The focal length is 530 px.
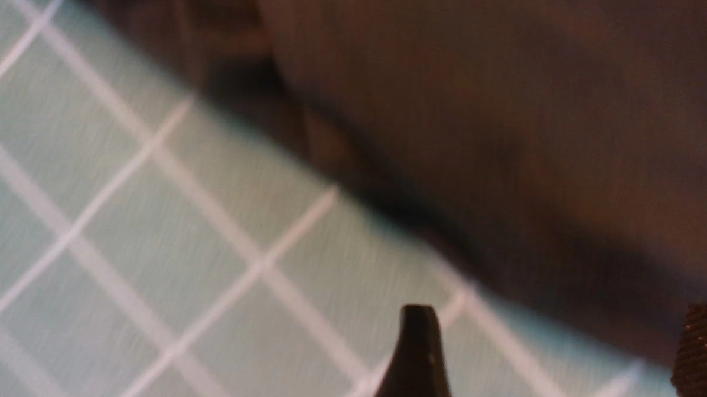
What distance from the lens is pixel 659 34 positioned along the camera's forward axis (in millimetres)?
142

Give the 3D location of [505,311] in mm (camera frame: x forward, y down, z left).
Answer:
(154, 33, -44)

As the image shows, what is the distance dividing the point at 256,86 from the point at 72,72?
0.182 ft

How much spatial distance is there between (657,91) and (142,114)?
145 mm

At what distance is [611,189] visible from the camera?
148 millimetres

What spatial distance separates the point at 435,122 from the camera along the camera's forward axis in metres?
0.151

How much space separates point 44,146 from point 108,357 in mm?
68

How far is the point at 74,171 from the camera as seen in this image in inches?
6.47

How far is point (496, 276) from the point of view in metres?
0.153

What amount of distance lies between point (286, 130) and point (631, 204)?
99 millimetres

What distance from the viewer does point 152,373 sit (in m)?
0.169

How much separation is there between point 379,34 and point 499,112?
0.131ft

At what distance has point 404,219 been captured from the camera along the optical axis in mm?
154

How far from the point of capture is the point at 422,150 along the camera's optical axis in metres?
0.152

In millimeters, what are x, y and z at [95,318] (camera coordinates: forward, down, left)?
(169, 37, 80)

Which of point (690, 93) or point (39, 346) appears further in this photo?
point (39, 346)

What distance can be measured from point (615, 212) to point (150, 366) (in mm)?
146

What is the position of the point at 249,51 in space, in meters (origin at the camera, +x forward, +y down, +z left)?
(0.155, -0.042, 0.030)

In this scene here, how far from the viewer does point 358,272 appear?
0.517 feet
